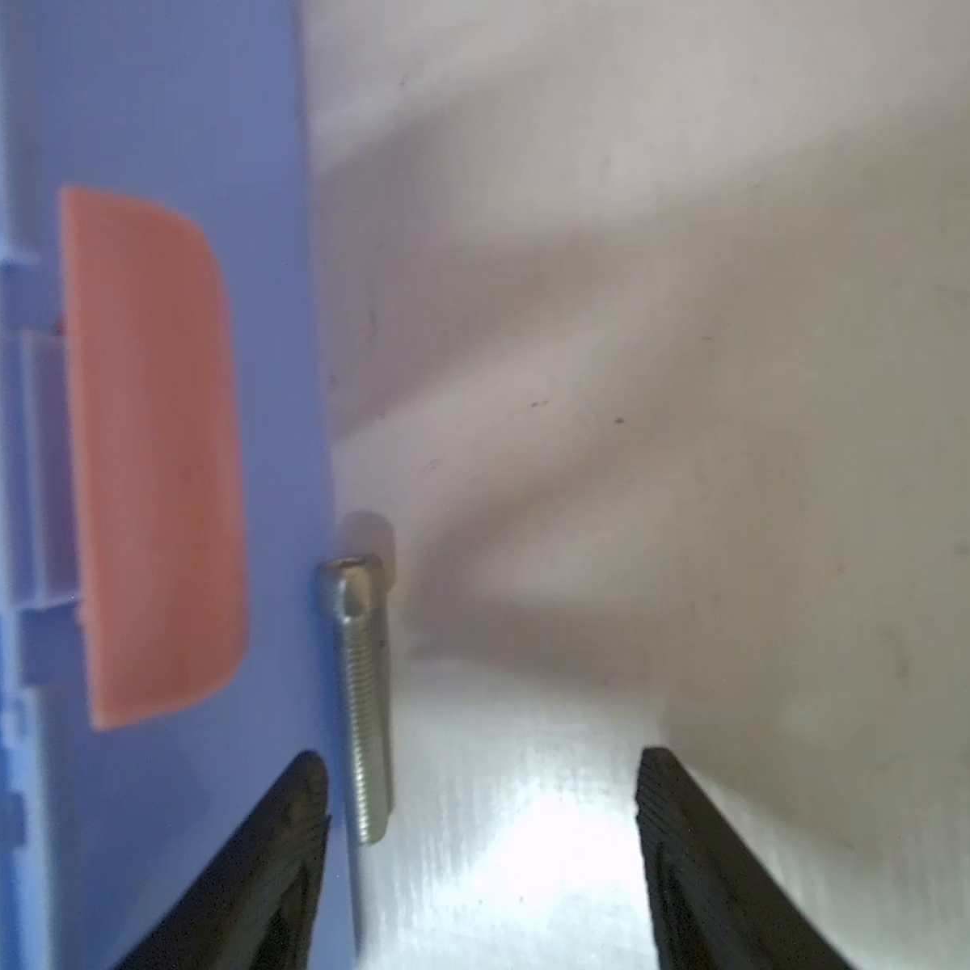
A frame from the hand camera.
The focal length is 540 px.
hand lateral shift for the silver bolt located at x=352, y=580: left by 1.1 in
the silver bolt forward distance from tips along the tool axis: 1.5 in
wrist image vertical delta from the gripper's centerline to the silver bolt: up by 0.5 in
